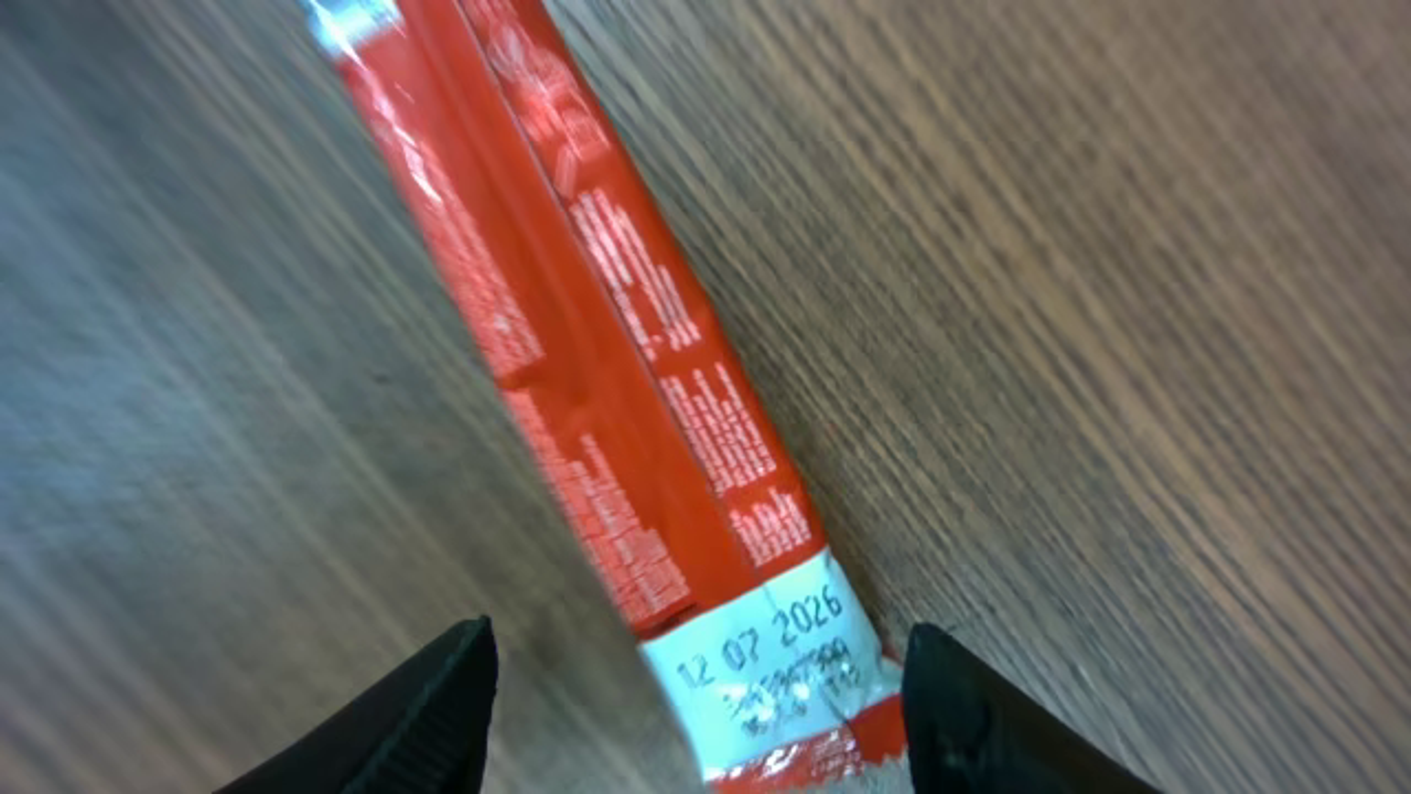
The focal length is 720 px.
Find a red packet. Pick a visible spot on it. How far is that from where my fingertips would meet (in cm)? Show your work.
Where the fingertips would meet: at (697, 657), depth: about 9.5 cm
Red packet: at (576, 290), depth: about 9.1 cm
Ahead = object depth - fingertip depth = 9.1 - 9.5 = -0.4 cm
Right of the fingertips: about -1.5 cm
Down from the fingertips: about -4.8 cm
Distance = sqrt(ahead^2 + right^2 + down^2) = sqrt((-0.4)^2 + (-1.5)^2 + (-4.8)^2) = 5.0 cm
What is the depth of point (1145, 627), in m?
0.106
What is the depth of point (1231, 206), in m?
0.103
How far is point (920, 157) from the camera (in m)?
0.102
